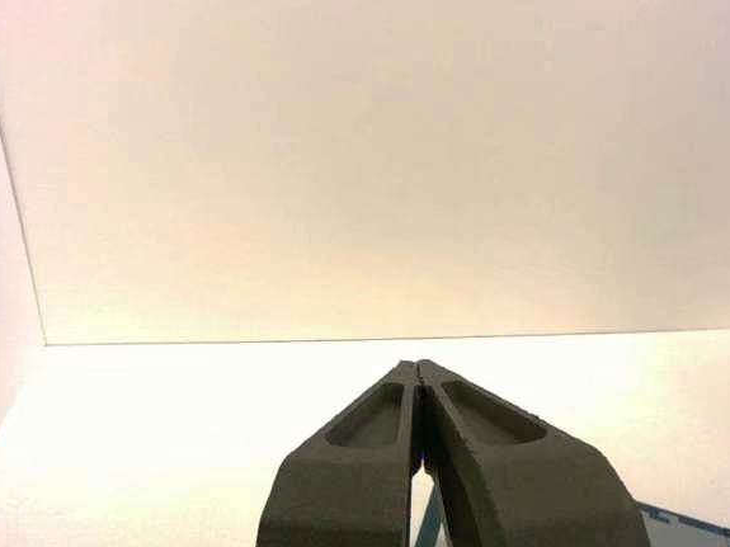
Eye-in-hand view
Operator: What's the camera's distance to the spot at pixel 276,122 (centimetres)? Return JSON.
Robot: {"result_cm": 64.4}
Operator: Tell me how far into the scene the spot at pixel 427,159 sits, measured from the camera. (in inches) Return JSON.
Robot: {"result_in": 27.2}
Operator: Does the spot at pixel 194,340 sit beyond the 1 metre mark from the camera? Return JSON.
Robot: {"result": false}
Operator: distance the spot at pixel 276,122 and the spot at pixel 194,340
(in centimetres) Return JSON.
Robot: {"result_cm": 32.2}
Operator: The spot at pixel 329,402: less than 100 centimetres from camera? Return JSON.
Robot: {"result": true}
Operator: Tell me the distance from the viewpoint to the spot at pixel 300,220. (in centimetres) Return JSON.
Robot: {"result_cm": 70.4}
